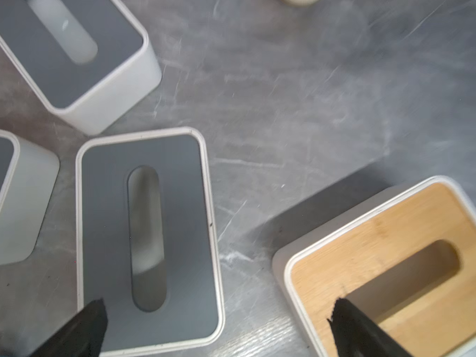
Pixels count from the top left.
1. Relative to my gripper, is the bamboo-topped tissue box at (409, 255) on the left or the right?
right
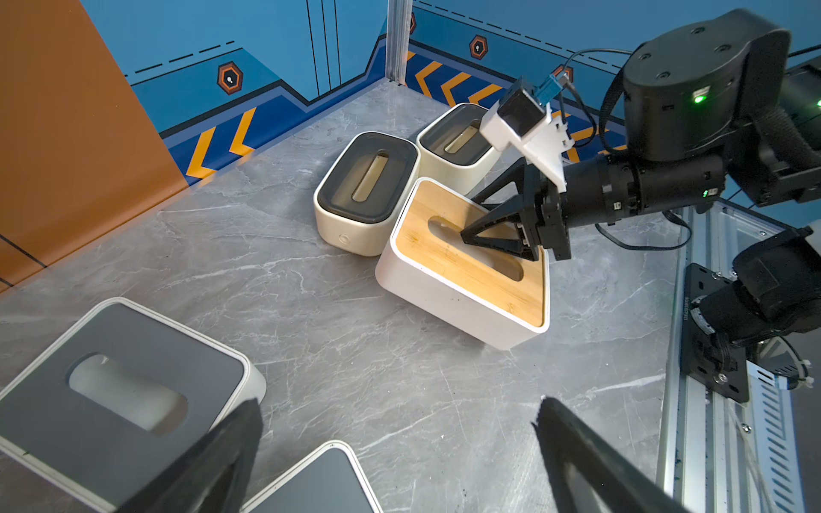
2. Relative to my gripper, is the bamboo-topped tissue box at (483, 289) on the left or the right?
right
